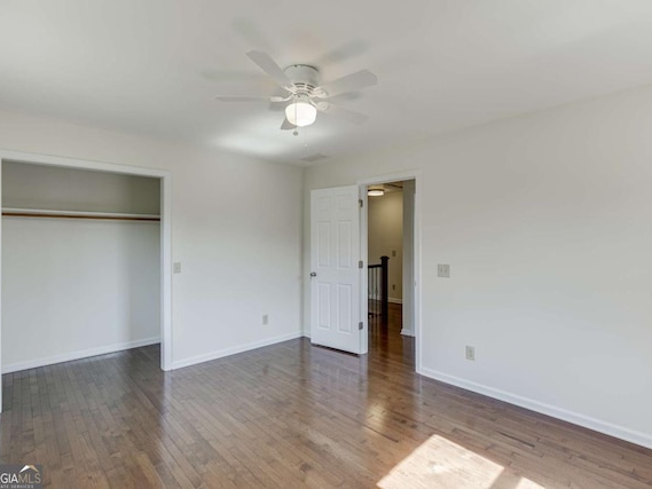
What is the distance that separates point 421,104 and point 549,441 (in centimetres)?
265

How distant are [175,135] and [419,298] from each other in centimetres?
304

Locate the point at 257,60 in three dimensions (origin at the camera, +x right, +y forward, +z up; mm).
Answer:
(-328, 1745, 886)

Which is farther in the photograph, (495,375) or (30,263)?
(30,263)

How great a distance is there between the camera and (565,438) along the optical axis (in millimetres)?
2552

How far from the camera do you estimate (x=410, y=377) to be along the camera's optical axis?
147 inches

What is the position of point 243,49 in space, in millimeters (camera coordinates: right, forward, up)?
(-462, 2049, 1097)

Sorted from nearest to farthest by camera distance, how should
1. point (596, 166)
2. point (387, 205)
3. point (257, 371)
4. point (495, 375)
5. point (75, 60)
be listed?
point (75, 60), point (596, 166), point (495, 375), point (257, 371), point (387, 205)

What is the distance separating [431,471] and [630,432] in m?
1.52

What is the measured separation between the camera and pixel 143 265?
4.90 metres

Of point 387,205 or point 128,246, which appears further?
point 387,205

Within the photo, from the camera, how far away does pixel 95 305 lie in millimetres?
4539

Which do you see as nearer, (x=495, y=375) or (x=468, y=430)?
(x=468, y=430)

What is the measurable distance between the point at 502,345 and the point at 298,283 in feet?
9.60

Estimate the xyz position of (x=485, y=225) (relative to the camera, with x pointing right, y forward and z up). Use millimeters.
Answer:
(1468, 3282, 179)

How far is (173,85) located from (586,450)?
3761mm

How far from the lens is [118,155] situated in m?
3.67

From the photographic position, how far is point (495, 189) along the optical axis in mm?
3210

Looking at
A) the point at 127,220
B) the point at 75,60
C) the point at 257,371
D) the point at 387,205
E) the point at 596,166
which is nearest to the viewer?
the point at 75,60

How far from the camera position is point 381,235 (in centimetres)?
841

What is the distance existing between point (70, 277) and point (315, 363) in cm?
307

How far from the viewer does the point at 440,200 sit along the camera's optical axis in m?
3.63

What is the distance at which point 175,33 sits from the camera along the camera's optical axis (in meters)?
1.91
